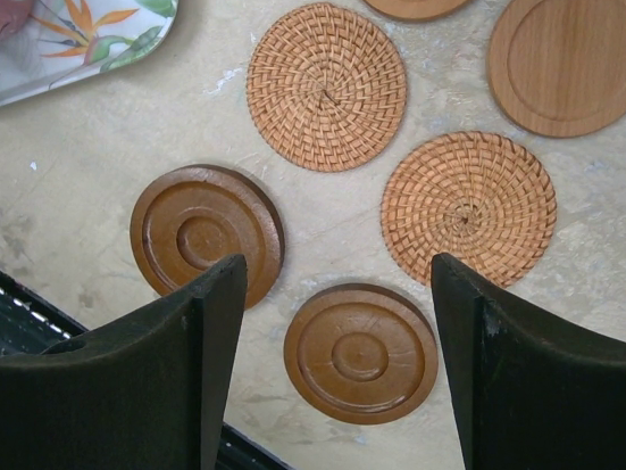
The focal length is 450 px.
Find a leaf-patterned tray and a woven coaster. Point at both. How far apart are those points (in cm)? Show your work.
Leaf-patterned tray: pixel (105, 8), depth: about 27.7 cm
Woven coaster: pixel (327, 85), depth: about 27.1 cm
Gap across the image: about 14.9 cm
Depth gap = 27.7 - 27.1 = 0.6 cm
Straight-line distance = sqrt(gap across the image^2 + depth gap^2) = sqrt(14.9^2 + 0.6^2) = 14.9 cm
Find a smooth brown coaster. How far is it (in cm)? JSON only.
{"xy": [575, 43], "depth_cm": 24.5}
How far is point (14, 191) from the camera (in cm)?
32.9
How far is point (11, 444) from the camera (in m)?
0.049
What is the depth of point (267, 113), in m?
0.281
